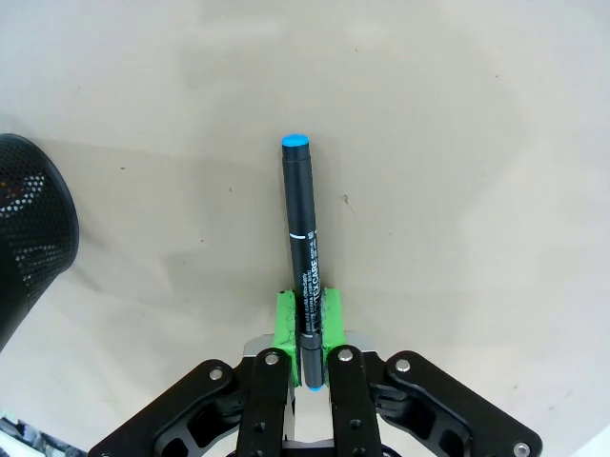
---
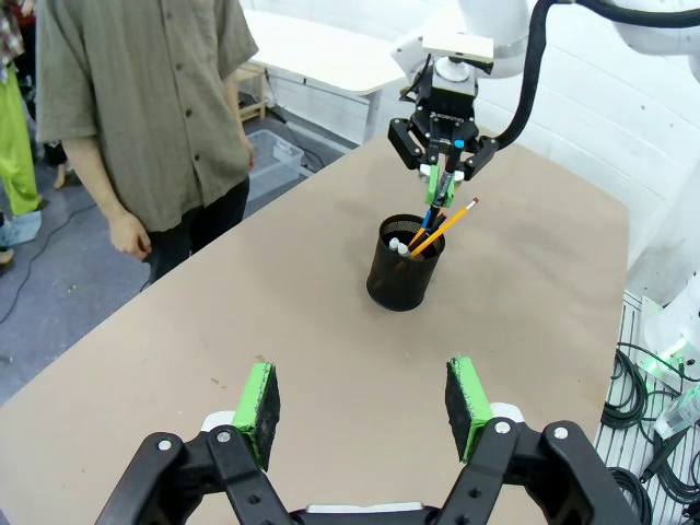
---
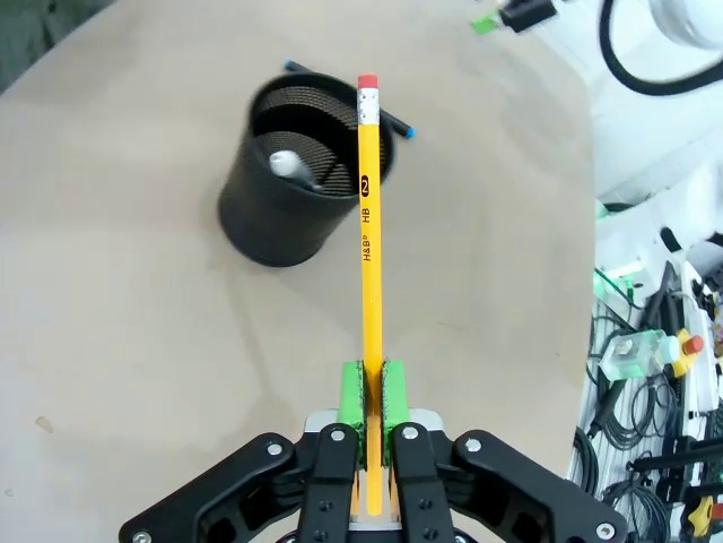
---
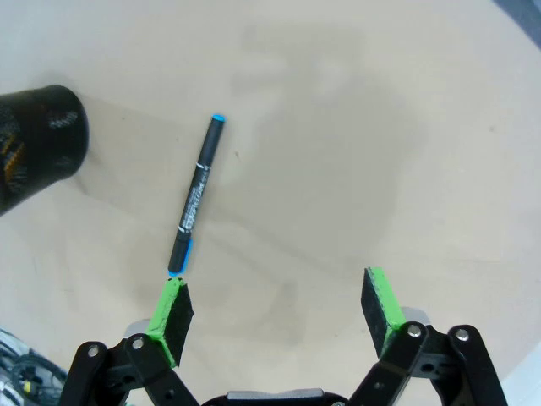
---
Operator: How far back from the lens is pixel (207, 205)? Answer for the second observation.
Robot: Around 849 mm
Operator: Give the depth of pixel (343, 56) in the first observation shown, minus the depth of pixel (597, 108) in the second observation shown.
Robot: -1306 mm
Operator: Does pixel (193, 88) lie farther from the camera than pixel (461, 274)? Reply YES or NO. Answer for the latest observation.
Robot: NO
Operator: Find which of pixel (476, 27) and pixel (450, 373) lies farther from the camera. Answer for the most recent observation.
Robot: Pixel (476, 27)
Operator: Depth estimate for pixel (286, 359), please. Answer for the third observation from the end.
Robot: Around 446 mm
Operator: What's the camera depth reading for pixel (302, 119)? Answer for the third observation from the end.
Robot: Around 2876 mm
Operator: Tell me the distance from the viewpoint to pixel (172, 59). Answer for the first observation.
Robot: Around 103 mm
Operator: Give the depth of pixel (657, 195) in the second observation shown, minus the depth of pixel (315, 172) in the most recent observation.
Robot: 1161 mm
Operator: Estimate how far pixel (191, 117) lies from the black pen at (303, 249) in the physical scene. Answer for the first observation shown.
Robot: Around 64 mm
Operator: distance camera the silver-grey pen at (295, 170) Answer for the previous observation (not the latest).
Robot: Around 193 mm
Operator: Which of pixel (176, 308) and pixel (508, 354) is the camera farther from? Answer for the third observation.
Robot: Pixel (508, 354)
